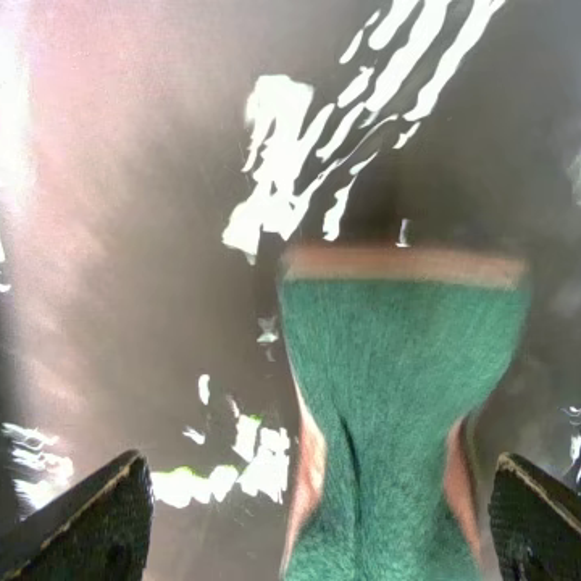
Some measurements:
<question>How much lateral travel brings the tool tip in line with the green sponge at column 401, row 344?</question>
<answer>right by 1.8 centimeters</answer>
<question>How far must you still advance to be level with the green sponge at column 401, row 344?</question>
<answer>3.2 centimeters</answer>
